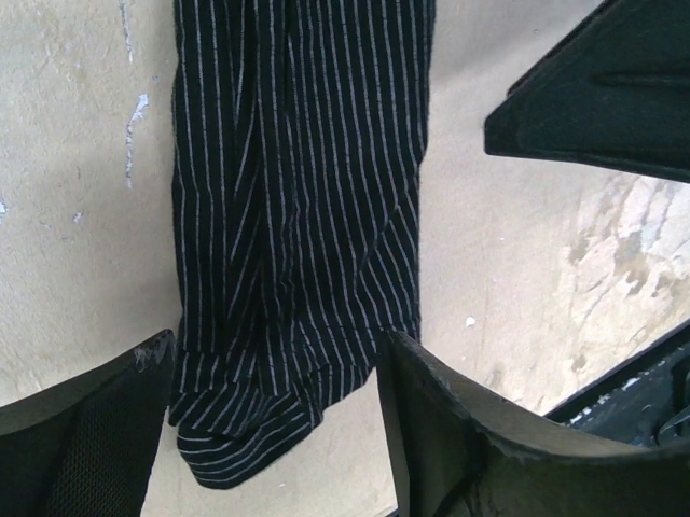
the surface at column 500, row 466 observed depth = 6.5 centimeters.
farther of the surface at column 53, row 232 and the surface at column 166, row 469 = The surface at column 166, row 469.
the surface at column 660, row 331 camera distance = 34.2 centimeters.
depth of the surface at column 236, row 186 = 15.8 centimeters.
